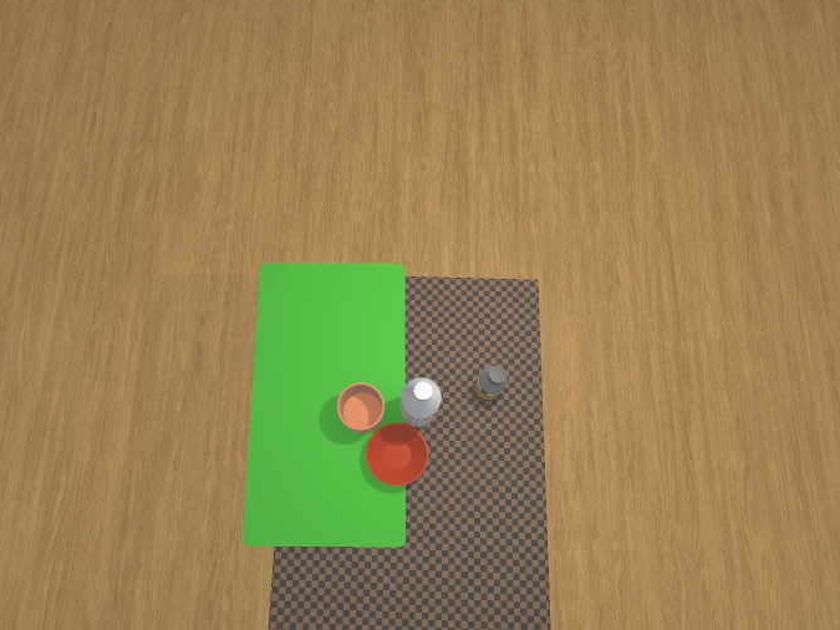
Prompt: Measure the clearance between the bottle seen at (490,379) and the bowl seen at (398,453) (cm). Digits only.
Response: 13.4

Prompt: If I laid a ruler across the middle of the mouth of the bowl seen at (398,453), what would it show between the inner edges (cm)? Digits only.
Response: 11.0

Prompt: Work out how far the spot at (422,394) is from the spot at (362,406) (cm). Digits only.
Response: 23.3

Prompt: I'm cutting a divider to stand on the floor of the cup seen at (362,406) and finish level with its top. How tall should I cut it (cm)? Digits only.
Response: 7.6

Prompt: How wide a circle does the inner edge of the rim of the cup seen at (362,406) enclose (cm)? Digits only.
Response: 8.1

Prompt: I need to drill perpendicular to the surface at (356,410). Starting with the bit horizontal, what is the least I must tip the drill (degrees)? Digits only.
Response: 90

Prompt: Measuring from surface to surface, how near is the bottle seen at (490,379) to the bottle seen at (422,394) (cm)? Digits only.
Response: 8.0

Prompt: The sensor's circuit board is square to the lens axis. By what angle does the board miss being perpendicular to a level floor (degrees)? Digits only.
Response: 73

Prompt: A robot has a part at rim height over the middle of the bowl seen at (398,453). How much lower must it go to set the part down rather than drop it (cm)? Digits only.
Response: 3.1

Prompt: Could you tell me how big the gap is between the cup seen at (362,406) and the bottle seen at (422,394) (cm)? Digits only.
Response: 3.0

